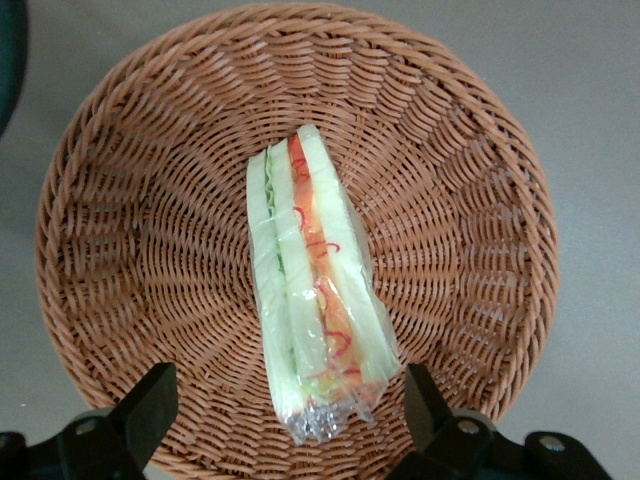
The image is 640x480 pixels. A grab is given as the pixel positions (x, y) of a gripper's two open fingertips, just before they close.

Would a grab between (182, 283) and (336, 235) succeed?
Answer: No

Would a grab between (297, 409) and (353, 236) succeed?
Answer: No

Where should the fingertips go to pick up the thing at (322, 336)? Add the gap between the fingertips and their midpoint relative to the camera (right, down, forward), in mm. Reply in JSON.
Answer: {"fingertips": [[236, 357], [416, 294]], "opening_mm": 85, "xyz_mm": [1, 36, 171]}

